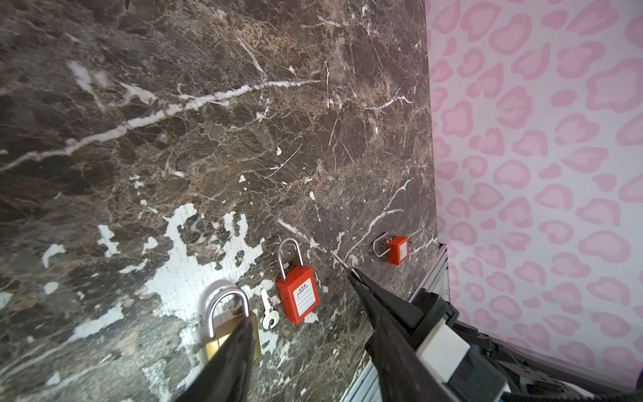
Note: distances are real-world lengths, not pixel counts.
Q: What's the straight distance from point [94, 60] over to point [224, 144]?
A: 92 millimeters
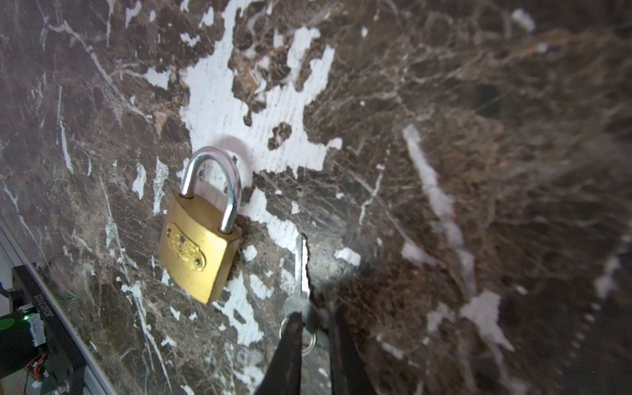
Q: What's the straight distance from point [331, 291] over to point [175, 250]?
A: 84 millimeters
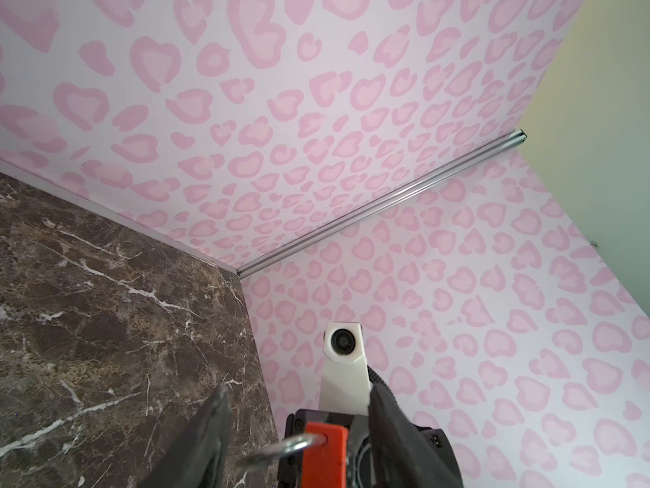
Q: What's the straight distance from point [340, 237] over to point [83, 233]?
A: 675 millimeters
